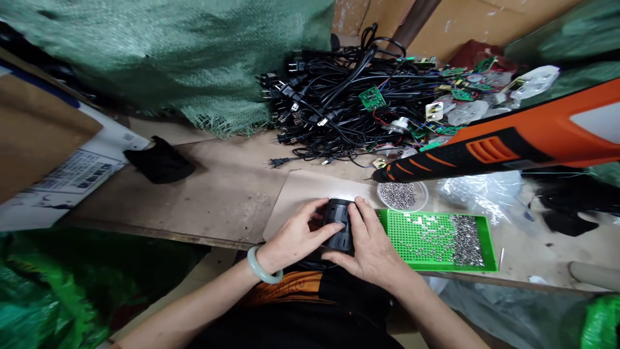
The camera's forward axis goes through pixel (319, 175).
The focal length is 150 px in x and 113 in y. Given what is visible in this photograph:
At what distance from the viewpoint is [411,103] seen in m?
0.343

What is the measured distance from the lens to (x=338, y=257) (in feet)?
0.782

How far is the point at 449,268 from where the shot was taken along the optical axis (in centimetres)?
33.7

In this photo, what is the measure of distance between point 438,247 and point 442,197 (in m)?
0.149

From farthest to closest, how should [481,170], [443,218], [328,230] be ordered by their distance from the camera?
[443,218] → [328,230] → [481,170]

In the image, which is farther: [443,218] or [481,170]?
[443,218]

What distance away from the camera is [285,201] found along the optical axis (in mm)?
336

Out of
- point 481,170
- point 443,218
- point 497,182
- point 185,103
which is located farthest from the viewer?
point 443,218

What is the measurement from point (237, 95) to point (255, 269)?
1.247 feet

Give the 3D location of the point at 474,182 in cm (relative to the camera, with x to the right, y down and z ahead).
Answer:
(32.4, 1.9, 32.1)

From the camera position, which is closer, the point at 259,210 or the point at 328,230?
the point at 328,230

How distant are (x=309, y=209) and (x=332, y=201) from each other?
55 mm

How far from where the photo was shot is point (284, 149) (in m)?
0.373

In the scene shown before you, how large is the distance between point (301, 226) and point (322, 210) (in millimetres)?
85

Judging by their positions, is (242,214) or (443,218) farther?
(443,218)

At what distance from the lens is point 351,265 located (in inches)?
9.36

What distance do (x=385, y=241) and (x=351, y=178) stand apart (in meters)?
0.181

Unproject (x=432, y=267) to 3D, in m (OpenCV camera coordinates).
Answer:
(0.247, 0.264, 0.332)

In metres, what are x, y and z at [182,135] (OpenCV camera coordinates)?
(-0.316, -0.122, 0.355)

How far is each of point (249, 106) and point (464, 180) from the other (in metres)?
0.487

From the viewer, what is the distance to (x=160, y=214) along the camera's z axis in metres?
0.301

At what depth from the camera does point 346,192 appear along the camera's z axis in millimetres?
361

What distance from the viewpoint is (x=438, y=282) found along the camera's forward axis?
62.5 centimetres
